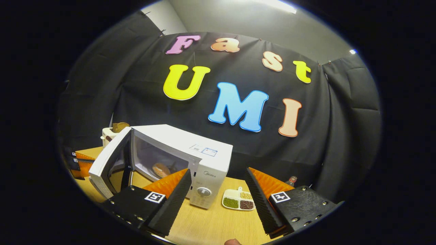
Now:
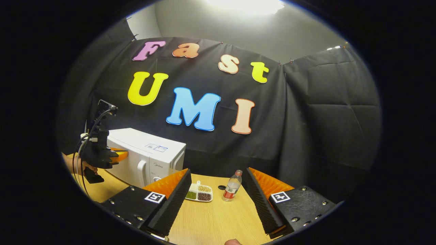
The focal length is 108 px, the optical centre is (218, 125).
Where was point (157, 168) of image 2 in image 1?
[207, 177]
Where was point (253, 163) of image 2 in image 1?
[296, 168]
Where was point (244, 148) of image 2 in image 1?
[289, 152]
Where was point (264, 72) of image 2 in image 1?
[307, 72]
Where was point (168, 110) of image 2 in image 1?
[210, 106]
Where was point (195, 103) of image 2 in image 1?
[241, 100]
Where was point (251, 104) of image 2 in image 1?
[299, 105]
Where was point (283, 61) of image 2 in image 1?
[321, 61]
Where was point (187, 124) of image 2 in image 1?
[232, 123]
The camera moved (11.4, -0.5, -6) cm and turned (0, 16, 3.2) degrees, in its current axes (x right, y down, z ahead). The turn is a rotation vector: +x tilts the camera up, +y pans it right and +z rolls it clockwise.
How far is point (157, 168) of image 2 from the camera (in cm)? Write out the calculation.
In image 1: (207, 177)
Lens distortion: too large to triangulate
Depth ~ 30.0 cm
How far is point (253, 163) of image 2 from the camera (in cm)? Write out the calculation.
In image 1: (296, 168)
Lens distortion: too large to triangulate
Depth ~ 77.6 cm
